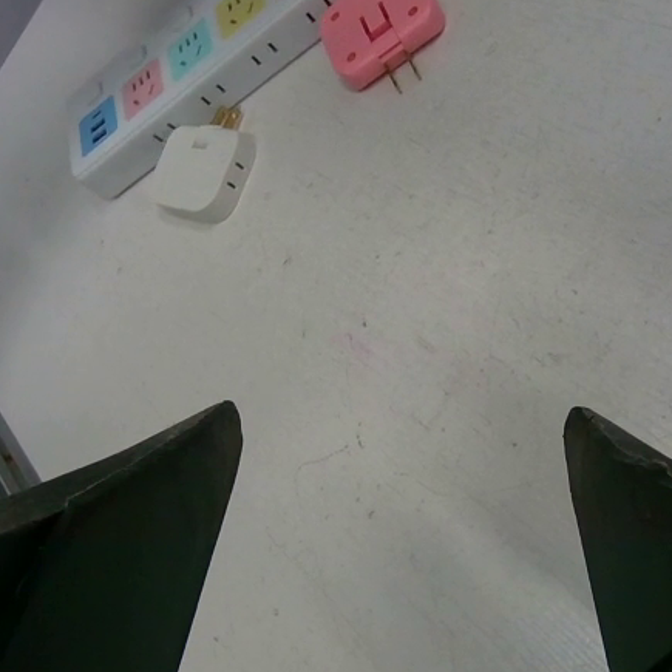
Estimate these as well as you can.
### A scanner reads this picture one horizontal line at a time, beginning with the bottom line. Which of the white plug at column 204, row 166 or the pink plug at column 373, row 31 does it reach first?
The white plug.

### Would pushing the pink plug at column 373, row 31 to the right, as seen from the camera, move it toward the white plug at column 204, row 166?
No.

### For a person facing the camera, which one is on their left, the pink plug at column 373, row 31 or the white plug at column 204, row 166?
The pink plug.

